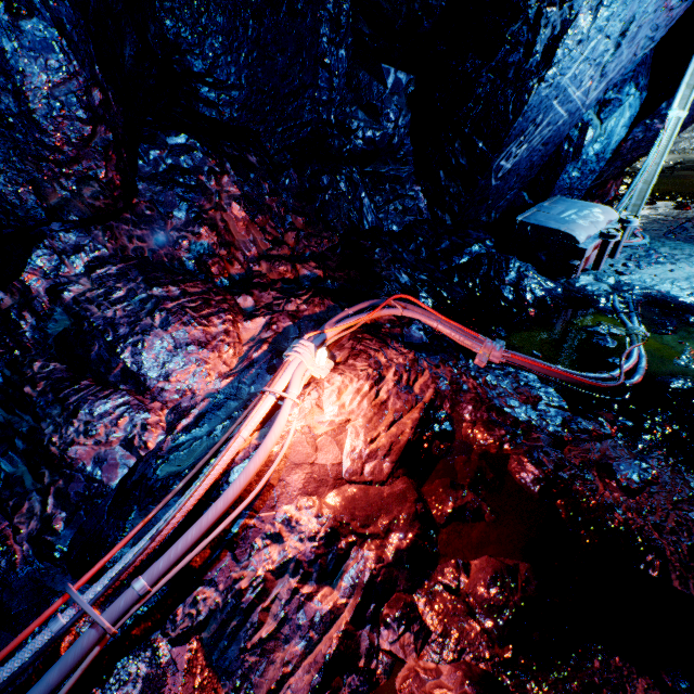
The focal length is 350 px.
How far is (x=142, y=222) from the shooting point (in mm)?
2922

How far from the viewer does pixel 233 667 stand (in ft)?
5.30

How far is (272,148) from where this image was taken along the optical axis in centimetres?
363

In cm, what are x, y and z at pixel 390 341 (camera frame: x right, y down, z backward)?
(40, -5, -317)

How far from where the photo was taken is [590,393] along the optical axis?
3117 mm

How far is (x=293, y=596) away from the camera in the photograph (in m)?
1.81

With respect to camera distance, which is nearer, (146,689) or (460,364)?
(146,689)

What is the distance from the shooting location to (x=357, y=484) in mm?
2381

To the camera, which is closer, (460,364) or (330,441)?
(330,441)

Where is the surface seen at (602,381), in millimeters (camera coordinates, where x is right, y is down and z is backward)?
(2400, 321, -3262)

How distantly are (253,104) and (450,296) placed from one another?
9.83ft

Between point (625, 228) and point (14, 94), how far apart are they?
7.06 m

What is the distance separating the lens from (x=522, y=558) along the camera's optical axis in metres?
2.04

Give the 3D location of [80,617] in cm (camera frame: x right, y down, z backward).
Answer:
(-112, 114, -147)

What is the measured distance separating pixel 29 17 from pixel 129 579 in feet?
10.3

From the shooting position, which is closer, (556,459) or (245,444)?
(245,444)

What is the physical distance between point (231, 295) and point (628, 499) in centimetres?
336

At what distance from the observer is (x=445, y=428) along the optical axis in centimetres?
287

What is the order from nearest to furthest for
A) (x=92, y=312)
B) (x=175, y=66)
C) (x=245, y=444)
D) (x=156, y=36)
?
(x=245, y=444) < (x=92, y=312) < (x=156, y=36) < (x=175, y=66)

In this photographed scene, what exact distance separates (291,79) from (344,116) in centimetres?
73

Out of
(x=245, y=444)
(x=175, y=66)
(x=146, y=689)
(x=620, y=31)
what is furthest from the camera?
(x=620, y=31)

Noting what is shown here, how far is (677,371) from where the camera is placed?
339 centimetres

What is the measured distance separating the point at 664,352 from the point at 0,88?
5.87m
